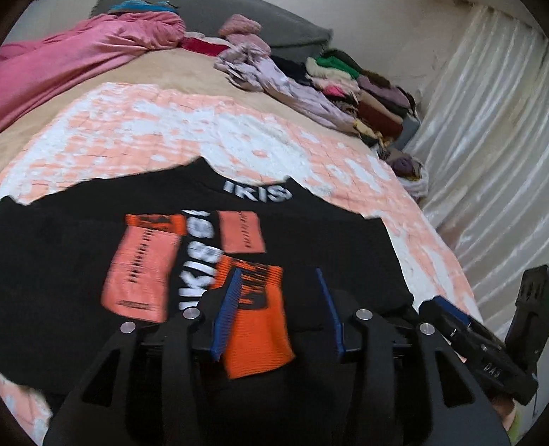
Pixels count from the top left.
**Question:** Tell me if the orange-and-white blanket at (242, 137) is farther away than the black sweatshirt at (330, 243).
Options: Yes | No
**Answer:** Yes

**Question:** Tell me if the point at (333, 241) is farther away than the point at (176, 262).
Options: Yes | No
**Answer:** Yes

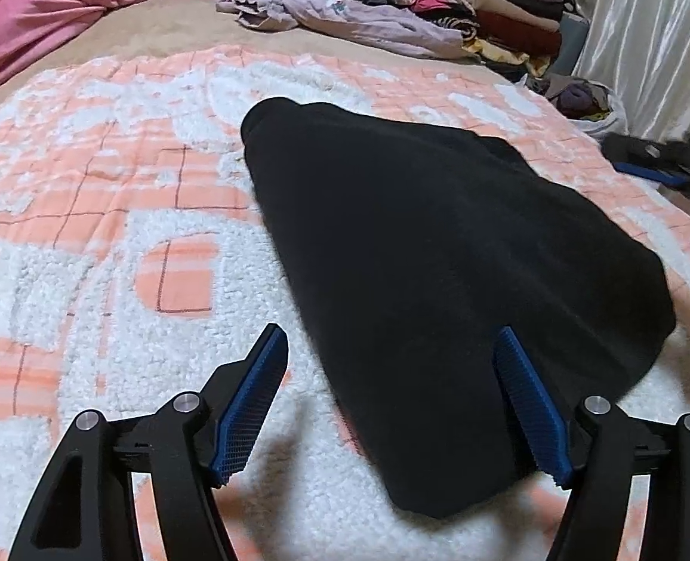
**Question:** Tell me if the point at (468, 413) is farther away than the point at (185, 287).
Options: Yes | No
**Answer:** No

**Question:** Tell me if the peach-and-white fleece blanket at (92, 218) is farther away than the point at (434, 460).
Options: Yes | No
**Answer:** Yes

